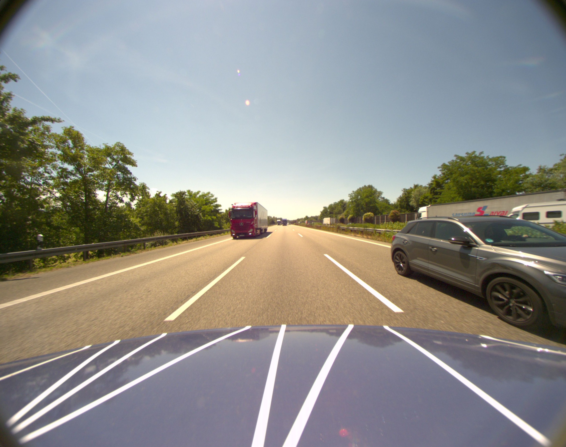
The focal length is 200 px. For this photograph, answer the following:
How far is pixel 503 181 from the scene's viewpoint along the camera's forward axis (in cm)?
2916

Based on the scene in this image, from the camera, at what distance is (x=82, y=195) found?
42.7ft

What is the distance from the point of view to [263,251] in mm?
11560

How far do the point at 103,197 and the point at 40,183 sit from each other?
3.86 m

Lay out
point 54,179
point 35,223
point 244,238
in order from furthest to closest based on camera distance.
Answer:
point 244,238 > point 54,179 > point 35,223

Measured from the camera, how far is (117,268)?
26.7 feet

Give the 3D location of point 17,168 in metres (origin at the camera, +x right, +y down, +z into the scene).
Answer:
(-12.96, -2.76, 9.65)

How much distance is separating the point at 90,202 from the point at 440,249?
1912 cm

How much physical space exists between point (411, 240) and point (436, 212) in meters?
26.8

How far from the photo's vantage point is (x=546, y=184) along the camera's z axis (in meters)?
25.3

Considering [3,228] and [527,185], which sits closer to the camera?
[3,228]

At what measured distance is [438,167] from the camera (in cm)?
3632

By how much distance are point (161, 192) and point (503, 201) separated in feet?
128

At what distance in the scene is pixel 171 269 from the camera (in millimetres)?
7581

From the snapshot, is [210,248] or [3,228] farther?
[210,248]

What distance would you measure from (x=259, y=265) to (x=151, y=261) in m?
5.71

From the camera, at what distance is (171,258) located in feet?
33.0

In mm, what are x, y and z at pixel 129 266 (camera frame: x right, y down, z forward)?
(-6607, 1740, 8501)

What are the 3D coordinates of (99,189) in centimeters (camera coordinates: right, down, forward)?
(-1366, -270, 1472)

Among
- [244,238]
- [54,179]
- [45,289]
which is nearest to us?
[45,289]

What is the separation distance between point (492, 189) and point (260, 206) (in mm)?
33418

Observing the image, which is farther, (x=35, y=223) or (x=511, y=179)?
(x=511, y=179)

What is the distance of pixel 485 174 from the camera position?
29856 mm
